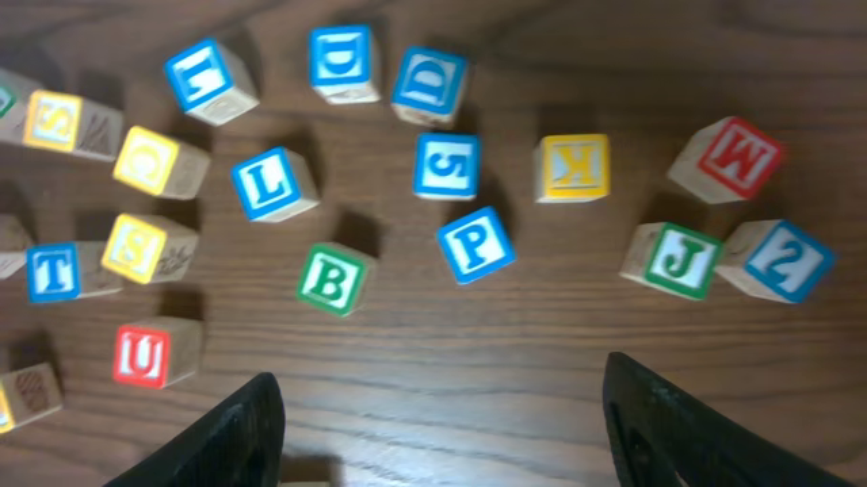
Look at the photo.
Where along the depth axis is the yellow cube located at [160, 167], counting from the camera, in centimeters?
23.2 cm
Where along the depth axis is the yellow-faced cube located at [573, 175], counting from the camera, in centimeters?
21.2 cm
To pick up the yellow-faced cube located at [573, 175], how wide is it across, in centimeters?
3.4 cm
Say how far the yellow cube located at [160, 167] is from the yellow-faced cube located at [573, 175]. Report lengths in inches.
8.4 in
